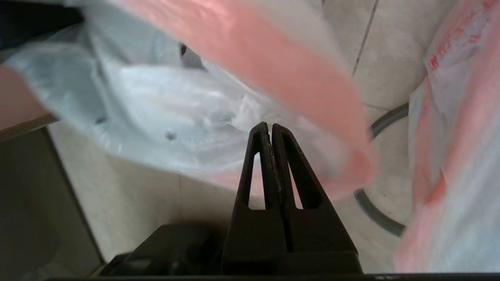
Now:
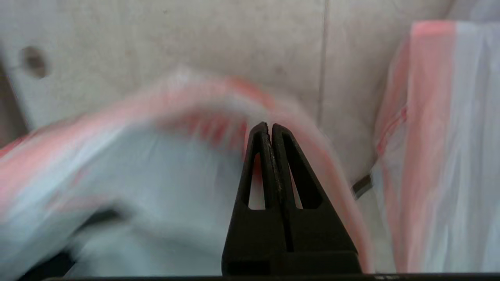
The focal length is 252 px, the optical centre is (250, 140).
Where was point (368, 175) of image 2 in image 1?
[403, 104]
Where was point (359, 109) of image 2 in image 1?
[415, 23]
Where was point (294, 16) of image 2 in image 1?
out of view
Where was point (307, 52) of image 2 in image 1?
out of view
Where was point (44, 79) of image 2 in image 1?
out of view
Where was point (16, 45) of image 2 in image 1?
out of view
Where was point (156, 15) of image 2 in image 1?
out of view
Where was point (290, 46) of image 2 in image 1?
out of view
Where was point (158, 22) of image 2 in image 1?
out of view
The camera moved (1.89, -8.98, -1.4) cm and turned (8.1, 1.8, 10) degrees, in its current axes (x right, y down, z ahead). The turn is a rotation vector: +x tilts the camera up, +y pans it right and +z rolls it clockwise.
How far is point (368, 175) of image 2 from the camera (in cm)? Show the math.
Match in image 1: (403, 104)
Lens distortion: small
Without the rotation = (403, 104) rotated by (-8.1, -1.8, -10) degrees = (385, 116)
Shift in y = 116 − 175 = -59 px
Pixels from centre = 116 − 140 = -24 px
Depth = (focal length × move down − pixels from centre × move ahead) / shift = (252 × (-8.98) − (-24) × (-1.4)) / (-59) = (-2262.96 − 33.6) / (-59) = -2296.56 / (-59) = 38.9 cm
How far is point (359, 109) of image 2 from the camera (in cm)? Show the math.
Match in image 1: (415, 23)
Lens distortion: small
Without the rotation = (415, 23) rotated by (-8.1, -1.8, -10) degrees = (377, 42)
Shift in y = 42 − 109 = -67 px
Pixels from centre = 42 − 140 = -98 px
Depth = (focal length × move down − pixels from centre × move ahead) / shift = (252 × (-8.98) − (-98) × (-1.4)) / (-67) = (-2262.96 − 137.2) / (-67) = -2400.16 / (-67) = 35.8 cm
